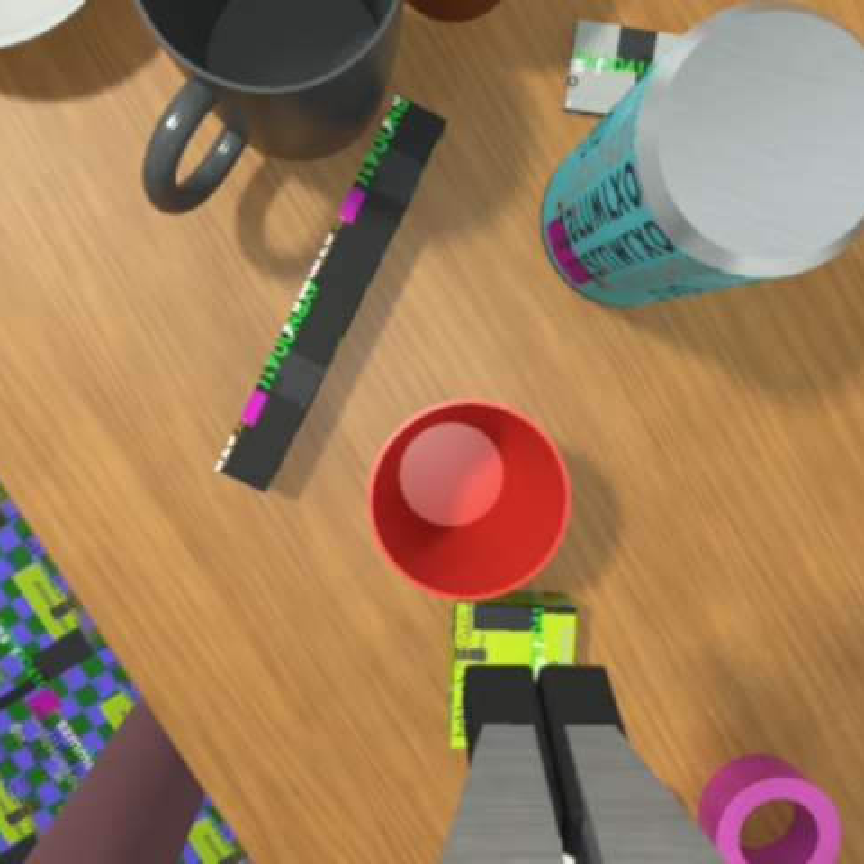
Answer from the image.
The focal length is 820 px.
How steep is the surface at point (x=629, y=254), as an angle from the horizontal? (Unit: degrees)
90°

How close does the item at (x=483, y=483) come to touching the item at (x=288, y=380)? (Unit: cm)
3.5cm

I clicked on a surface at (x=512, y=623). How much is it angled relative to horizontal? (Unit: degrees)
0°

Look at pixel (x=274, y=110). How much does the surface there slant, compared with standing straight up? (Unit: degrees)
0°

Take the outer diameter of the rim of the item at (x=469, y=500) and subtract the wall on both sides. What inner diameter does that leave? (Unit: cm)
6.2cm

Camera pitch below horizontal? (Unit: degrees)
83°

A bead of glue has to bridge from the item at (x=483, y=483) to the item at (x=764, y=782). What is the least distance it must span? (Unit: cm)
13.9cm

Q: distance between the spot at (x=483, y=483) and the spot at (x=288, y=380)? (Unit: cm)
8.6cm

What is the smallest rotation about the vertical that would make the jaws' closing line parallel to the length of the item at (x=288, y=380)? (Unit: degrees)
64°

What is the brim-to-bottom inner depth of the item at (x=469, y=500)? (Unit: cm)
5.9cm

